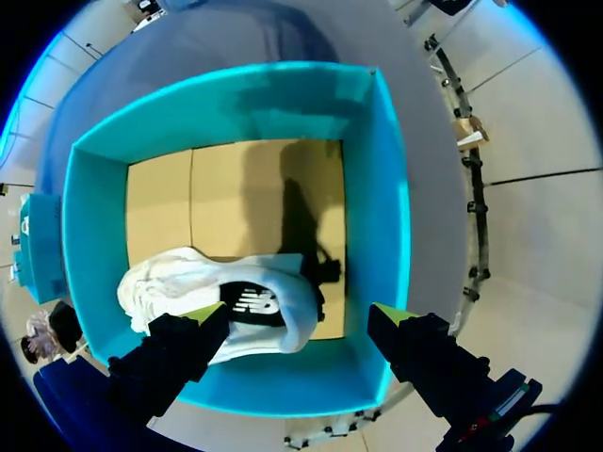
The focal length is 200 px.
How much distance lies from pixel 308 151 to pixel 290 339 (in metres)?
0.221

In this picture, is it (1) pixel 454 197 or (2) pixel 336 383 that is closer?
(2) pixel 336 383

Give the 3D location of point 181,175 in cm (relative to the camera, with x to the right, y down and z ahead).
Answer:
(-17.3, -8.0, 24.7)

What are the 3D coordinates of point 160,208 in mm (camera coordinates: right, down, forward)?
(-210, -33, 248)

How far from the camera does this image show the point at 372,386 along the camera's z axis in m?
0.137

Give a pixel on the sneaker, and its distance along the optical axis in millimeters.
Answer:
[187,277], 165 millimeters

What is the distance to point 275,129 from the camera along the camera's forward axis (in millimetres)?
219

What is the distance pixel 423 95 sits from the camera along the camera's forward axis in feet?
0.831

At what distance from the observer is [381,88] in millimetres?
114

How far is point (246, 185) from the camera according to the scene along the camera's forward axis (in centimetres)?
25.0

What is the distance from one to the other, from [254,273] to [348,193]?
0.149 metres

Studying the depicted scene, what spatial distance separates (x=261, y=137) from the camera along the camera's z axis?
23.7cm

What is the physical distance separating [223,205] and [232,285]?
4.19 inches

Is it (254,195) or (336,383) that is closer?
(336,383)

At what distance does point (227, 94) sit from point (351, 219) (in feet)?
0.617

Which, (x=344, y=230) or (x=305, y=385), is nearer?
(x=305, y=385)

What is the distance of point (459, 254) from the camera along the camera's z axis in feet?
0.868

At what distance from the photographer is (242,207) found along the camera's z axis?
25.1 centimetres
